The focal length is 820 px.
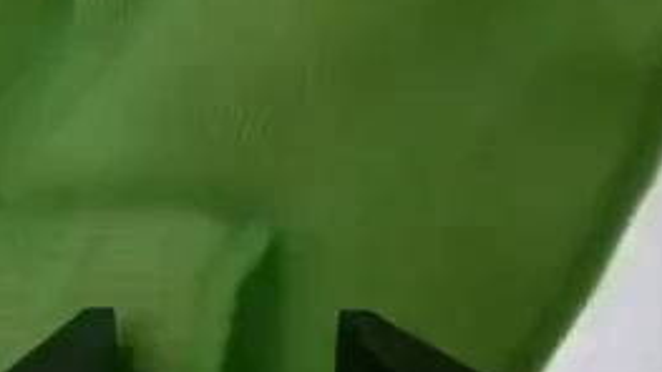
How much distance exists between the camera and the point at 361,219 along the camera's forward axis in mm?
145

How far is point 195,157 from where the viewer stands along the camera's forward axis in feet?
0.480

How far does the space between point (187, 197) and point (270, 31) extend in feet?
0.108

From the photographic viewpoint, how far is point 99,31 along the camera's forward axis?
0.513 ft

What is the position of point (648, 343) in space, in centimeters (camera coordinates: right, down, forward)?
(11.8, 6.1, 34.4)

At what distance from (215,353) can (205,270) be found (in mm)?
11

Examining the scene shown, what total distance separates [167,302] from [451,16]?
0.236ft

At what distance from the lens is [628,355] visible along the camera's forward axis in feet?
1.099

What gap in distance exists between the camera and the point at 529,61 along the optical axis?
0.483 feet

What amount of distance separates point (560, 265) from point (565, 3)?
44 millimetres

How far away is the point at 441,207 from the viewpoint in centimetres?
14.5

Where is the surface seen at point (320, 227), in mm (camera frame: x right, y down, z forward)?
(-2, 7, 145)

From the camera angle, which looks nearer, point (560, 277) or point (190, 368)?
point (190, 368)

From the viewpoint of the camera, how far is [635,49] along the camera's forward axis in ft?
0.473

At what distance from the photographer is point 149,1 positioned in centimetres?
15.2

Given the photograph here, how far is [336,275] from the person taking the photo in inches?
5.61

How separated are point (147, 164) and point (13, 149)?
3.5 cm

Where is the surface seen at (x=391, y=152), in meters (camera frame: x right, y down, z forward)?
(0.010, -0.006, 0.147)

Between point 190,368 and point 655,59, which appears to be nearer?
point 190,368

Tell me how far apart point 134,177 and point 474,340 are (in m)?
0.065
